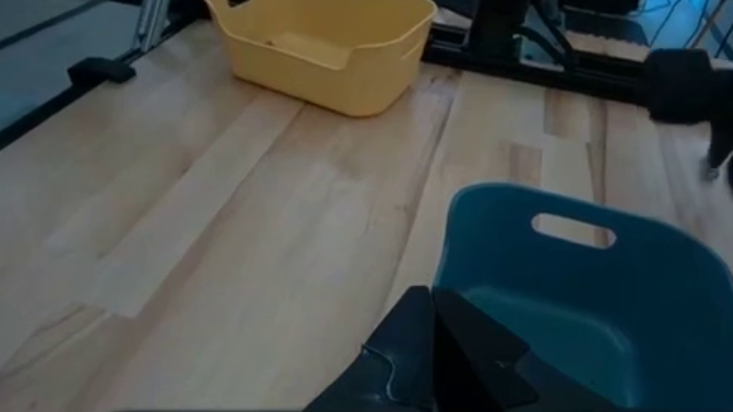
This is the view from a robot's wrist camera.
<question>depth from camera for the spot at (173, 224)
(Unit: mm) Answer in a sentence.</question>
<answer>That's 346 mm.</answer>
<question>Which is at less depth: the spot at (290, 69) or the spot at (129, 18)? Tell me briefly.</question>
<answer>The spot at (290, 69).</answer>
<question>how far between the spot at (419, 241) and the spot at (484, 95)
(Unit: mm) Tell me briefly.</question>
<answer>Roughly 239 mm in a straight line.</answer>
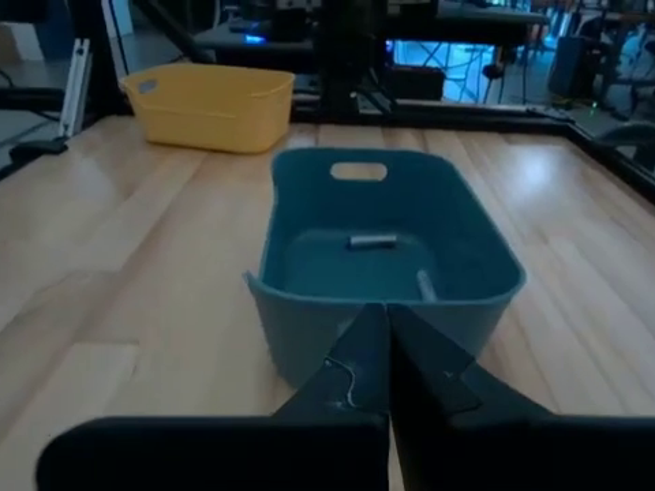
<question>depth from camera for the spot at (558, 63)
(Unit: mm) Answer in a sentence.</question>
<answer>That's 3995 mm.</answer>
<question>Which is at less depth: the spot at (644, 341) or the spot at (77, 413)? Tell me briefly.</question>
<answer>The spot at (77, 413).</answer>
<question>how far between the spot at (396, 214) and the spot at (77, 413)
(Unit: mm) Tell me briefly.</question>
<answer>Roughly 282 mm in a straight line.</answer>
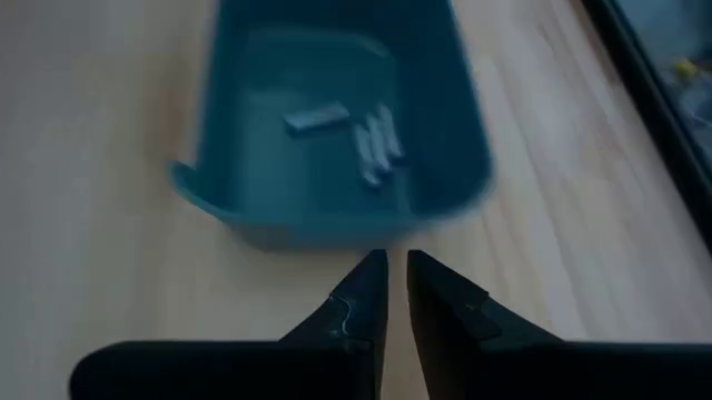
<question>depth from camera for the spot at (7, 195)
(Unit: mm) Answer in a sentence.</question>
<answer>That's 199 mm.</answer>
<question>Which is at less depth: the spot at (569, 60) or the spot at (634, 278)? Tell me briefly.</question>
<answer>The spot at (634, 278).</answer>
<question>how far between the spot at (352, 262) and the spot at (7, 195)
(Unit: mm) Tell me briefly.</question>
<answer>Roughly 198 mm in a straight line.</answer>
